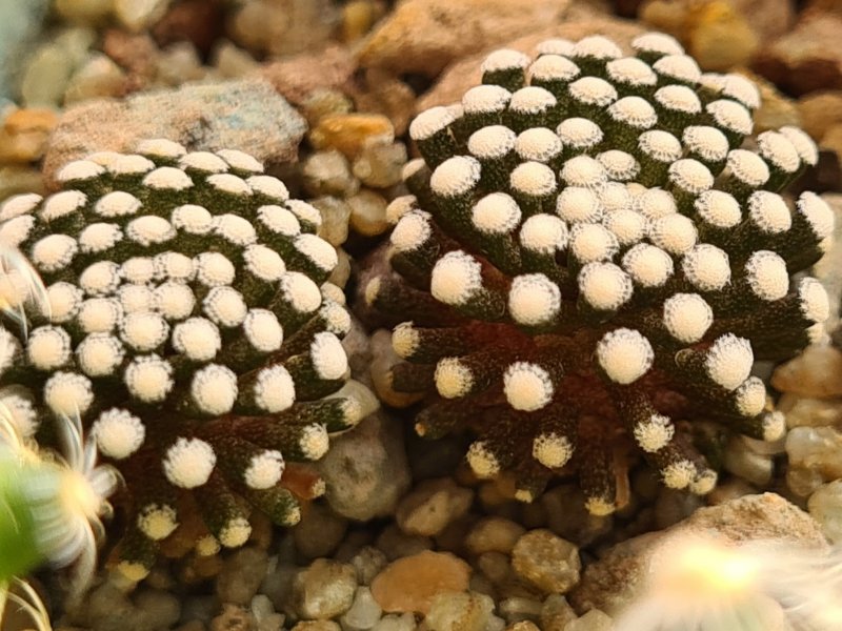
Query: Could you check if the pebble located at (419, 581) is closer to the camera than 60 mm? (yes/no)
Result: No
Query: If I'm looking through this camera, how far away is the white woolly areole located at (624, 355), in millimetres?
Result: Approx. 78 mm
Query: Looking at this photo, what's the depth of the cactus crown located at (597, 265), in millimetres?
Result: Approx. 79 mm
